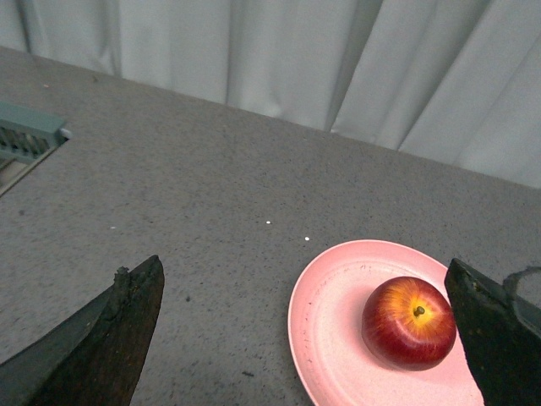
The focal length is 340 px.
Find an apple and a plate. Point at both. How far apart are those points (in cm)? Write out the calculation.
Apple: pixel (408, 327), depth ≈ 28.0 cm
Plate: pixel (341, 372), depth ≈ 30.9 cm
Difference in the image plane ≈ 7.2 cm
Depth difference = 30.9 - 28.0 = 2.9 cm
Distance = sqrt(difference in the image plane^2 + depth difference^2) = sqrt(7.2^2 + 2.9^2) = 7.8 cm
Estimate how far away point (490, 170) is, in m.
0.599
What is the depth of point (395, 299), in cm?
29.3
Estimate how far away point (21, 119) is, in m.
0.506
